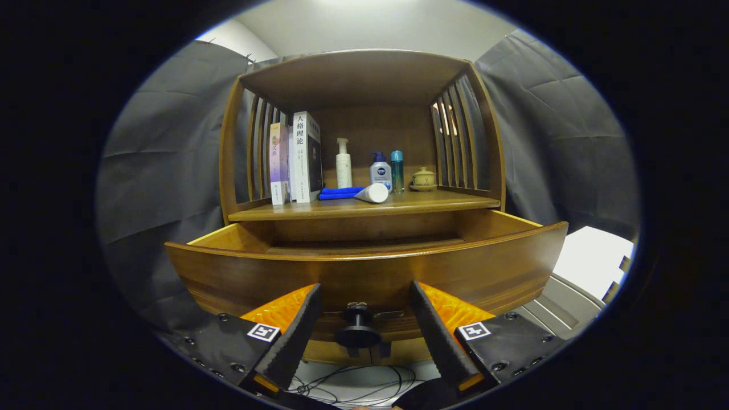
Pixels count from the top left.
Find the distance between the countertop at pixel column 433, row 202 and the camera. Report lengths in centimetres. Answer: 32.1 centimetres
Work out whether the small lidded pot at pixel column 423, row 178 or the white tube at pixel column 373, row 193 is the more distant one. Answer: The small lidded pot
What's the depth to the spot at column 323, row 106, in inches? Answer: 21.4 inches
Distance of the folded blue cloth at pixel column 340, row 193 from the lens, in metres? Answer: 0.471 metres
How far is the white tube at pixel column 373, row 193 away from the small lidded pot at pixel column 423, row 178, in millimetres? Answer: 258 millimetres
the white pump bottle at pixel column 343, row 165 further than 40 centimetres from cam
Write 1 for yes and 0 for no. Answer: 1
